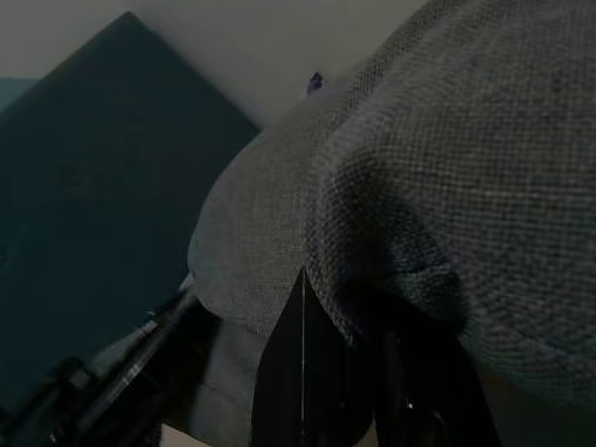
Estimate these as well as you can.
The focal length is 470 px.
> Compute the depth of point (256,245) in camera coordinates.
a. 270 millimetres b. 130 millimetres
b
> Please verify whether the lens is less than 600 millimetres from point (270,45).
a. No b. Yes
a
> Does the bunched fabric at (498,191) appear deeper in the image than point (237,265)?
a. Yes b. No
b
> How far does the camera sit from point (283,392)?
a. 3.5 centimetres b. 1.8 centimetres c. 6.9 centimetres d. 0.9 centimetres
c
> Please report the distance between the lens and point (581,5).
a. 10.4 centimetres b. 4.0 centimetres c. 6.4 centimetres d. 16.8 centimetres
c
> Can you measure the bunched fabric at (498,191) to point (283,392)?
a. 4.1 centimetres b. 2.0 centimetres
a
